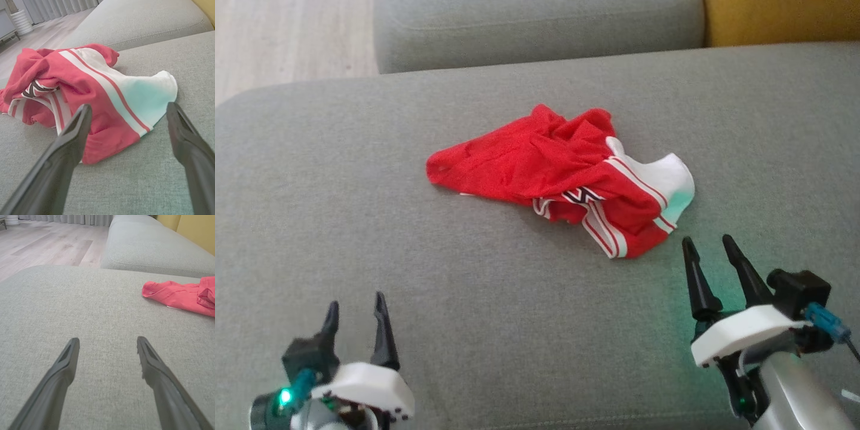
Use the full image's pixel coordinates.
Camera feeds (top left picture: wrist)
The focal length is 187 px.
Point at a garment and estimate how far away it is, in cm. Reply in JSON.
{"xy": [81, 90], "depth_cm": 17.4}
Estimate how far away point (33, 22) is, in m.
3.843
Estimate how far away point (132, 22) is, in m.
0.633
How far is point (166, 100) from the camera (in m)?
0.208
